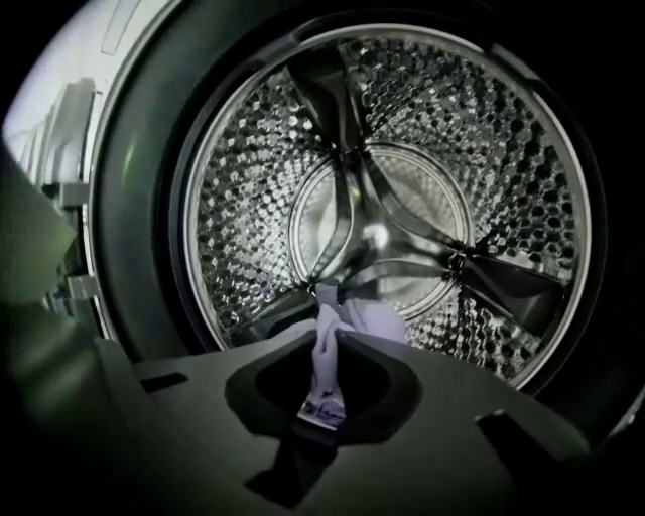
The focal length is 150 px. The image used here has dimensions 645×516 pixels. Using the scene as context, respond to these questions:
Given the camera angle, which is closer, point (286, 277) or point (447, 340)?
point (447, 340)

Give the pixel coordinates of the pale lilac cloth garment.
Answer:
(347, 326)

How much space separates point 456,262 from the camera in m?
0.348

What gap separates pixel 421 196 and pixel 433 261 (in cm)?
18.4

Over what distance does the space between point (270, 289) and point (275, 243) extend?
0.132 metres

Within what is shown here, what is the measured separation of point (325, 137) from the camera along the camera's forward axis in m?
0.333

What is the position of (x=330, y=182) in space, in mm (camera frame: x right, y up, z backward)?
(9, 224, -434)

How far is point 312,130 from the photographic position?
302 millimetres

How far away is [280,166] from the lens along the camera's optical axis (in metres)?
0.326

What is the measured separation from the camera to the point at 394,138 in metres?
0.333

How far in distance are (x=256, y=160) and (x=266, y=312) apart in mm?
323

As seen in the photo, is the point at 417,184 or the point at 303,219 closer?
the point at 417,184

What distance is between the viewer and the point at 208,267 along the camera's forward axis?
0.230 meters

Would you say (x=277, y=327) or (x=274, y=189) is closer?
(x=277, y=327)

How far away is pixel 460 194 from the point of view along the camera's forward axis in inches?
12.58

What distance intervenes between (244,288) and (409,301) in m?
0.438

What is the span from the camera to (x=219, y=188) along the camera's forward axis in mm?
228

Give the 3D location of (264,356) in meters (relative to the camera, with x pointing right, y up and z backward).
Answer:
(-0.031, -0.050, -0.065)
